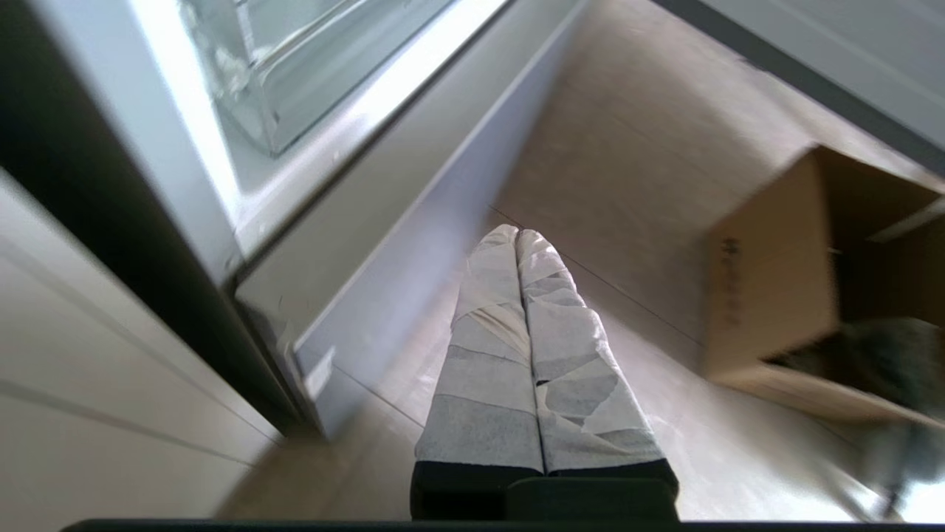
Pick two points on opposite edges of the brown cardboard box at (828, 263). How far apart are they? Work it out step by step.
Actual size: about 67.8 cm
Opposite edges: (823, 417), (833, 151)
Apparent size = sqrt((833 - 823)^2 + (417 - 151)^2) = 266 px
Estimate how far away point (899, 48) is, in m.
0.499
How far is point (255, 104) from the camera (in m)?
0.340
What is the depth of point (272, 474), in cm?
101.8
